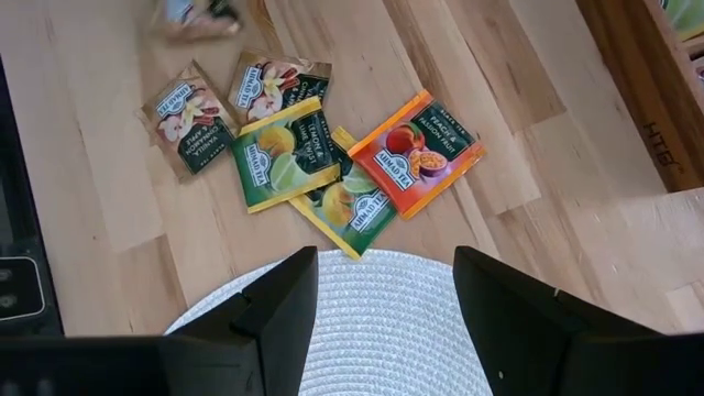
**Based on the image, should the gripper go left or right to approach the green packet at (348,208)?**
Left

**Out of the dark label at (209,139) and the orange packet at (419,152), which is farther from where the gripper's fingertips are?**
The dark label

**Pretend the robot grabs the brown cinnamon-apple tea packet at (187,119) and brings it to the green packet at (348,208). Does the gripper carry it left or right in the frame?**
Right

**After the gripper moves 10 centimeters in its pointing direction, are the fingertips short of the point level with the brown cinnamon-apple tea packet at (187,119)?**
Yep

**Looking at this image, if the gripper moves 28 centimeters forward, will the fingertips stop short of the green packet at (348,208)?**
Nope

